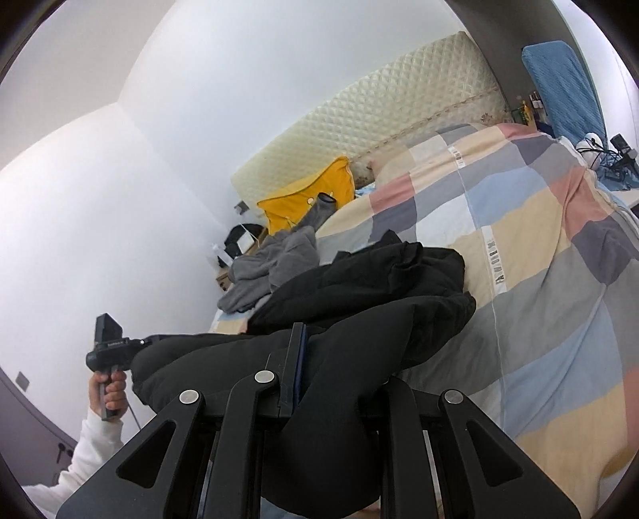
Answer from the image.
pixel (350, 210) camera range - 98.3 centimetres
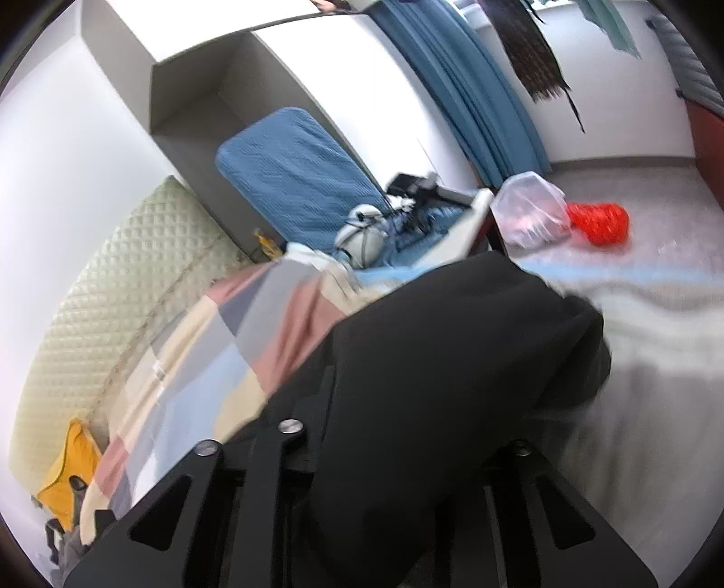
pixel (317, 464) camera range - 6.7 centimetres
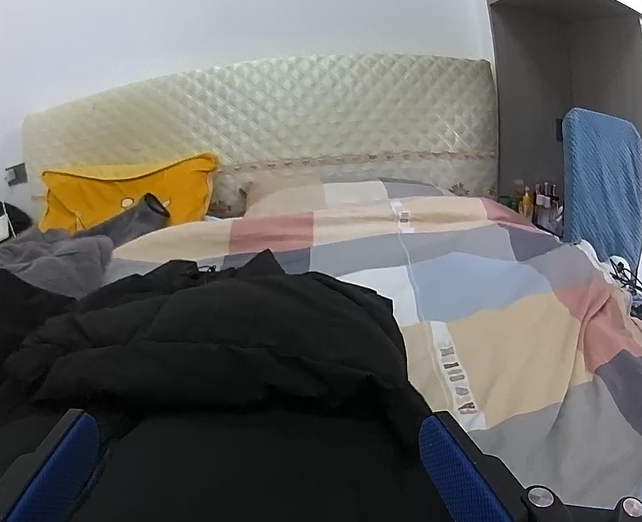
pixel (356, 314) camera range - 37.7 centimetres
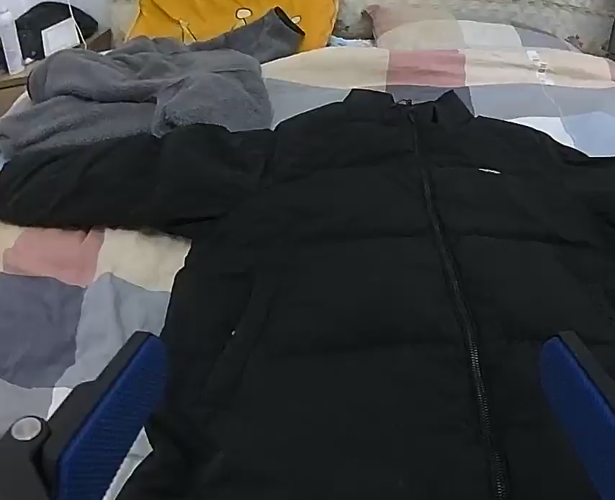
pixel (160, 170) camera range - 58.9 centimetres
